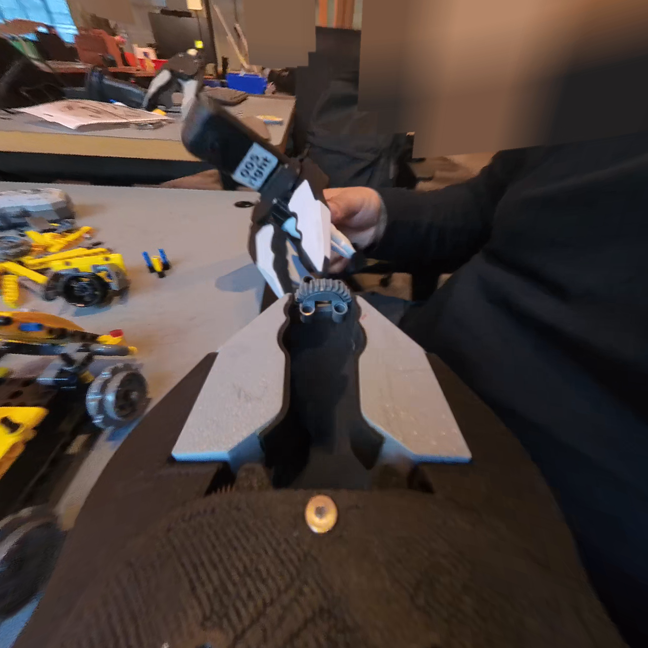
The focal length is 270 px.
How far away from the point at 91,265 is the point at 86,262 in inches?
0.70

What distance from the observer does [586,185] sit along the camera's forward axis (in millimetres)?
178

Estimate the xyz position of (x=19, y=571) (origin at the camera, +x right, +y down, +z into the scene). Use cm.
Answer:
(-12.1, 9.8, 10.8)

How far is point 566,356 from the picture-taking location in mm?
163

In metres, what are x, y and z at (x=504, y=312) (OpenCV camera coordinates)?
(0.135, -0.008, 0.204)

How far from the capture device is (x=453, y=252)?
1.286 ft

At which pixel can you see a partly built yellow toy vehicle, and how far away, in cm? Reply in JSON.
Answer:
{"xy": [70, 273], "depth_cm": 25.5}

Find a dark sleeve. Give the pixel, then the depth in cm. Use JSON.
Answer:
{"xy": [442, 211], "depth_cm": 36.9}

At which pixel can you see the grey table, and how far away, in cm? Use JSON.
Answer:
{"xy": [196, 280], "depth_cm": 30.5}

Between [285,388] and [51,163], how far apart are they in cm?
74.8

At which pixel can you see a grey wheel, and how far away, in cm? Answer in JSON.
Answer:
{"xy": [117, 396], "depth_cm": 16.4}

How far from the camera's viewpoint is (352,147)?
0.846m

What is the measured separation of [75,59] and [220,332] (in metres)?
4.954

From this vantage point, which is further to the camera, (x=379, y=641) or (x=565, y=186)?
(x=565, y=186)

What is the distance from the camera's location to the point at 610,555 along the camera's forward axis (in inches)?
5.62

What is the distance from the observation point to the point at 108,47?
9.236 feet

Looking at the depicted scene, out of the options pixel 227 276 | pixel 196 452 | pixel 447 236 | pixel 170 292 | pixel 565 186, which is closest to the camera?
pixel 196 452

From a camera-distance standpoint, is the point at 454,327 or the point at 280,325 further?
the point at 454,327

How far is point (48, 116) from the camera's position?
0.487 m

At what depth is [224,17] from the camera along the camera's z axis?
475.9cm

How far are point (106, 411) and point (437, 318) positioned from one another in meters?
0.260
